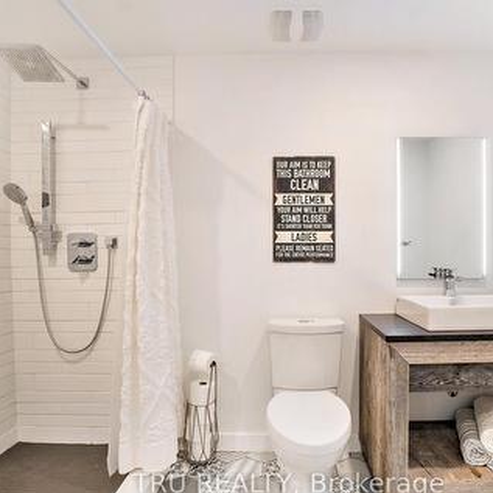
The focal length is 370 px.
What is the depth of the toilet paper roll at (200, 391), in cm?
192.7
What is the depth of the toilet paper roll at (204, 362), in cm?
195.8
